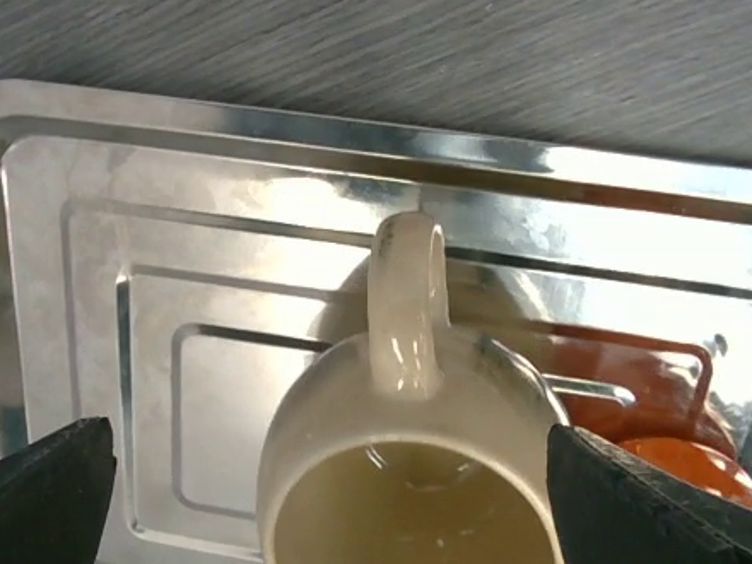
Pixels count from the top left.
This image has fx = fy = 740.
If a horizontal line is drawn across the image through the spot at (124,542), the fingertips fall above it.
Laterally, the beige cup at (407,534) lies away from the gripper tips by 2.5 cm right.
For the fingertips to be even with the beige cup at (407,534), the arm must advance 2.7 cm.
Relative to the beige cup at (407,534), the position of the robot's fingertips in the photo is higher.
